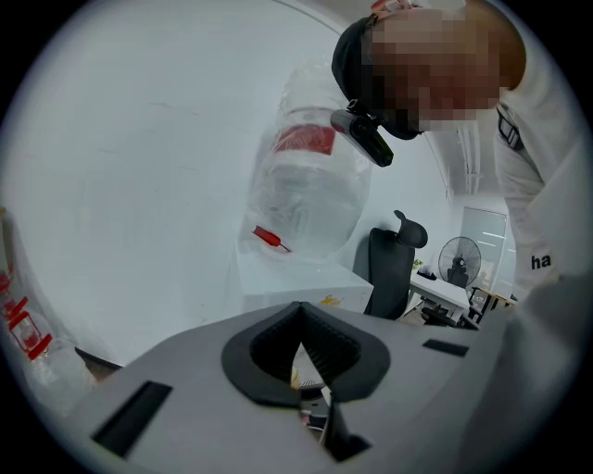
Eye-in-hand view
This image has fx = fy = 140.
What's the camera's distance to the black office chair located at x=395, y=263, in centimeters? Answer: 69.1 centimeters
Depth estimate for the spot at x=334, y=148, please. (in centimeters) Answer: 21.5 centimeters
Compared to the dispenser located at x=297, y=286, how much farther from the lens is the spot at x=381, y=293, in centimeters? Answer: 42.3 centimeters
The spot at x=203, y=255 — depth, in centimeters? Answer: 36.5 centimeters
